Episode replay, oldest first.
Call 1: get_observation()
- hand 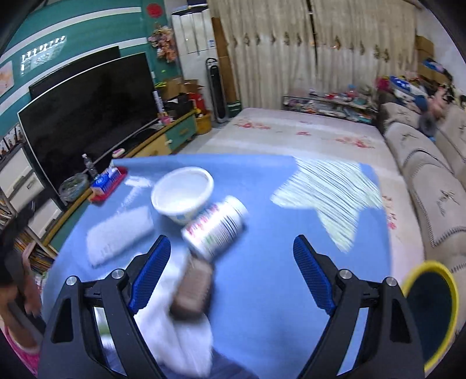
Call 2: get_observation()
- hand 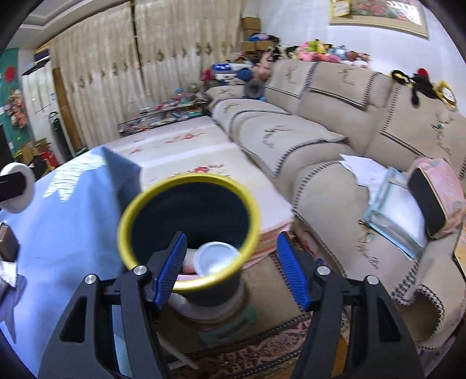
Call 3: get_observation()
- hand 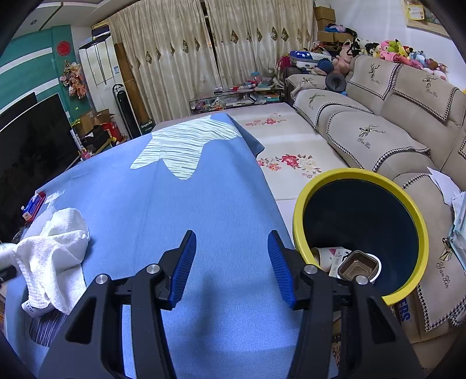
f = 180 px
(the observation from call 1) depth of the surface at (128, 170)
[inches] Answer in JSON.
{"estimate_in": 16.0}
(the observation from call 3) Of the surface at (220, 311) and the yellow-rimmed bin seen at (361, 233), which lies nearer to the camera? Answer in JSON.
{"estimate": "surface at (220, 311)"}
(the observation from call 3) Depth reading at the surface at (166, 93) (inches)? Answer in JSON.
{"estimate_in": 88.9}
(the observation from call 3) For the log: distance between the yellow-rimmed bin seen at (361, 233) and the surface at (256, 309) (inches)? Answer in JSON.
{"estimate_in": 12.1}
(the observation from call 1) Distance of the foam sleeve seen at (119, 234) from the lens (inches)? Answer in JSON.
{"estimate_in": 9.5}
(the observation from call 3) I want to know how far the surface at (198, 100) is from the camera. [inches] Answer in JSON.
{"estimate_in": 89.9}
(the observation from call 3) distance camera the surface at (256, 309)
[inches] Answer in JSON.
{"estimate_in": 4.3}
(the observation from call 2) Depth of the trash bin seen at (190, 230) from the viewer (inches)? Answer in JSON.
{"estimate_in": 15.5}
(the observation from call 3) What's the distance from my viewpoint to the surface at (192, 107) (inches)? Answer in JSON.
{"estimate_in": 88.6}
